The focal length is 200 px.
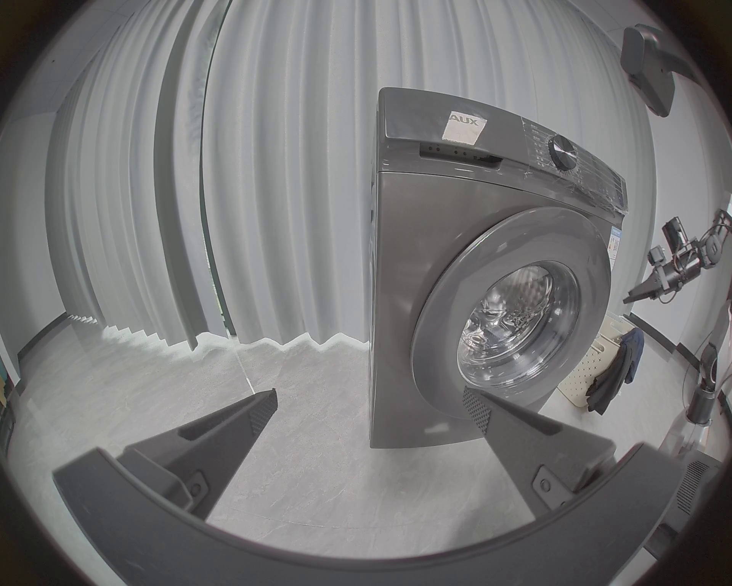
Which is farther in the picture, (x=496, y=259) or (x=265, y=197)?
(x=265, y=197)

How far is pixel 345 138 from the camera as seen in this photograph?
622mm

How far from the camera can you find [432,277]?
0.29 m

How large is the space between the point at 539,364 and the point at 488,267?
330mm

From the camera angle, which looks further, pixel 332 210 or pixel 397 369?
pixel 332 210

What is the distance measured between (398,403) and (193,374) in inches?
38.02

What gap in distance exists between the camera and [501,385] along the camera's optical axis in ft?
1.22

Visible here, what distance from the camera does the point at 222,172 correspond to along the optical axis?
628 mm

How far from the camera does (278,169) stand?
0.67m

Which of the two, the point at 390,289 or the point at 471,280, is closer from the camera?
the point at 471,280

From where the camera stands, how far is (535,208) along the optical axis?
0.21 metres

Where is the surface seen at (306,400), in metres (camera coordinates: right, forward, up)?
(-0.224, 0.685, -0.414)

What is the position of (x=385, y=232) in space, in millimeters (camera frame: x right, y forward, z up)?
(28, 262, 81)

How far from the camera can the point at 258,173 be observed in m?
0.65

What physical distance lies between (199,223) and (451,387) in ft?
3.43

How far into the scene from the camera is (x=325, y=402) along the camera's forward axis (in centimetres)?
68.2

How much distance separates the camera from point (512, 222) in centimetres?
21.7

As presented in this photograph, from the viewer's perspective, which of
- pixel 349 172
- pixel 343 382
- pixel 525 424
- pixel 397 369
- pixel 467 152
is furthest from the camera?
pixel 343 382

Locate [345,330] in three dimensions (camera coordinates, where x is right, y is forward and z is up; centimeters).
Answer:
(-9.4, 95.5, -18.4)

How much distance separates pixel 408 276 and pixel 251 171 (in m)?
0.76

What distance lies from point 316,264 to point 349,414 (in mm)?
595

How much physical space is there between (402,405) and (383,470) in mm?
271

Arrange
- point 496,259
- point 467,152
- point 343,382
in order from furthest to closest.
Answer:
point 343,382 → point 496,259 → point 467,152
